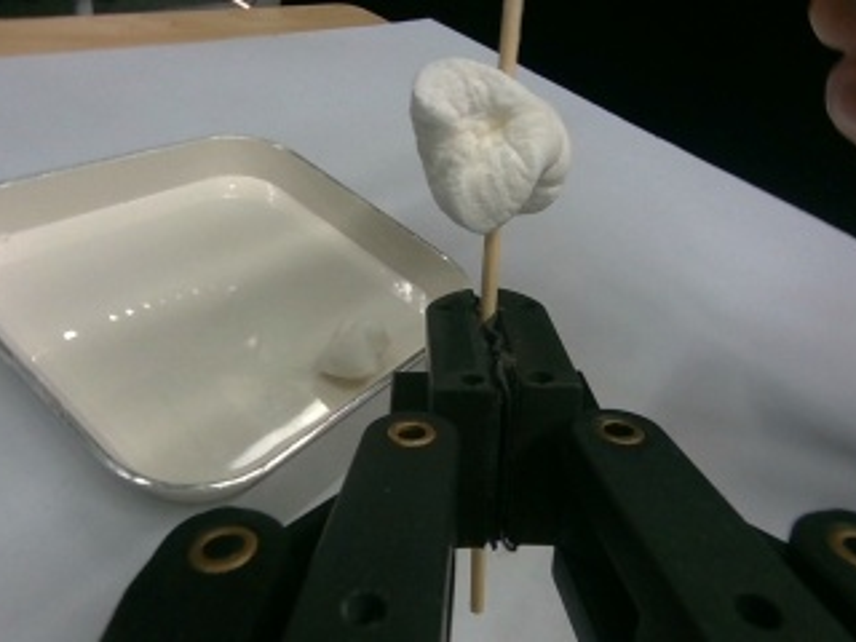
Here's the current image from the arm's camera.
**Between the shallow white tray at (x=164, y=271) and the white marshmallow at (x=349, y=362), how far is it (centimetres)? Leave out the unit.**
8.0

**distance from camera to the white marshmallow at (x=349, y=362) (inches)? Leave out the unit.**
8.3

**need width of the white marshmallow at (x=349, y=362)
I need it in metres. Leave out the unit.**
0.022

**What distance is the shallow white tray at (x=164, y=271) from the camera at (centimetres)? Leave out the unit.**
22.1

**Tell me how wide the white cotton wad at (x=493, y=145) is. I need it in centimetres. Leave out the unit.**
2.5

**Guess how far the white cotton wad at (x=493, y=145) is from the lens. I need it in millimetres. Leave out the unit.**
102

